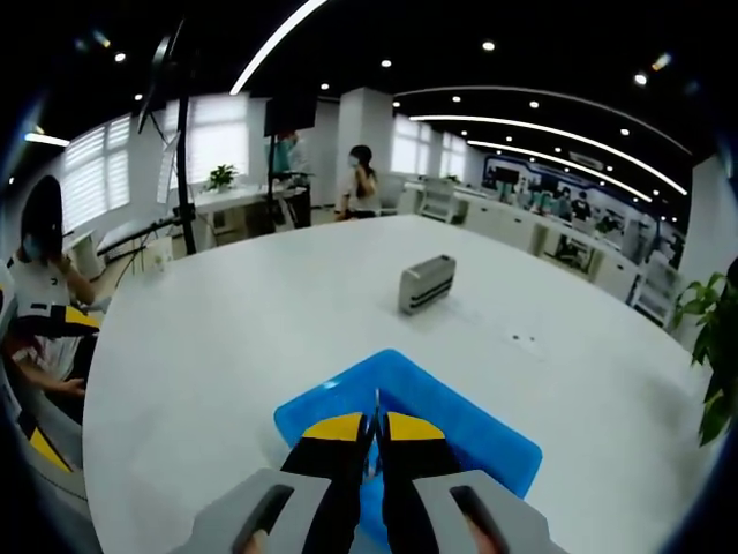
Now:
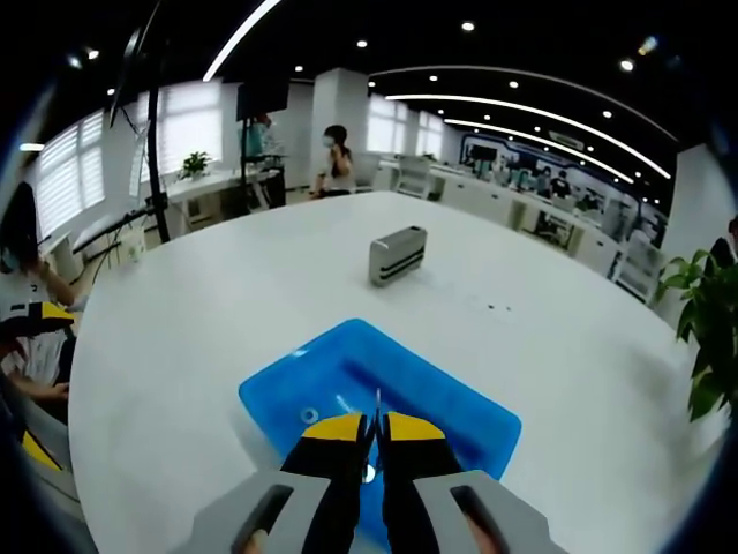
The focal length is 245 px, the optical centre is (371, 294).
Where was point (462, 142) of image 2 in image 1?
[485, 164]
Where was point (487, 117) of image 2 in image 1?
[509, 138]
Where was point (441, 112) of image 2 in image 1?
[464, 133]
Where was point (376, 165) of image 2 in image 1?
[401, 187]
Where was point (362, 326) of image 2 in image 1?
[396, 357]
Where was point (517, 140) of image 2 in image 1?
[538, 161]
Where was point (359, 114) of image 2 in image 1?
[384, 135]
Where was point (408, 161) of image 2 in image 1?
[432, 182]
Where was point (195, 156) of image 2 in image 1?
[222, 168]
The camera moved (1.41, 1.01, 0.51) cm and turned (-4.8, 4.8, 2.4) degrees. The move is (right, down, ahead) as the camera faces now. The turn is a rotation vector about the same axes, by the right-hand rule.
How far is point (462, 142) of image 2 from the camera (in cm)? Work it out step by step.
Same point in image 1: (485, 164)
Lens distortion: too large to triangulate
Depth ≈ 528.0 cm
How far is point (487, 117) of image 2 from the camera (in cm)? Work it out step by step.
Same point in image 1: (509, 138)
Lens distortion: too large to triangulate
Depth ≈ 432.6 cm
